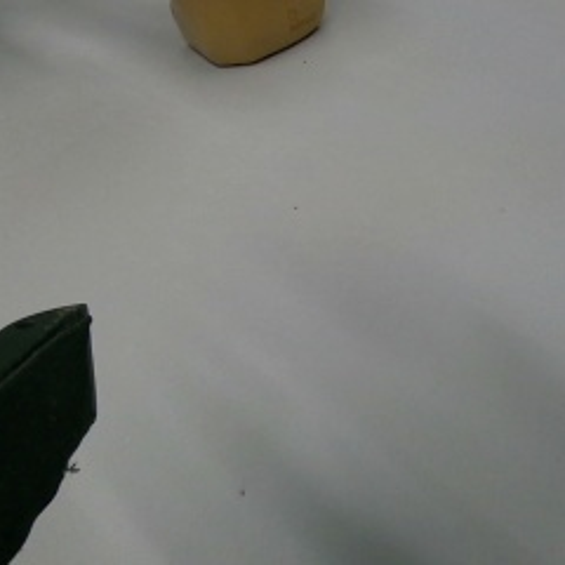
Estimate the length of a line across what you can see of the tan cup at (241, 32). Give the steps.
Physical size ≈ 6.8 cm
Edge pixels: (184, 32), (309, 32)
Size in pixels = 309 - 184 = 125 px
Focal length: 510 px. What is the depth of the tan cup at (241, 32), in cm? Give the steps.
Distance = focal length × physical size / size in pixels = 510 × 6.8 / 125 = 27.7 cm
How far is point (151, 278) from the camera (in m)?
0.194
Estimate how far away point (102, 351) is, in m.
0.177
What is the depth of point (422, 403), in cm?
14.7
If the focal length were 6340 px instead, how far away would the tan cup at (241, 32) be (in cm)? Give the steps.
Distance = focal length × physical size / size in pixels = 6340 × 6.8 / 125 = 344.9 cm
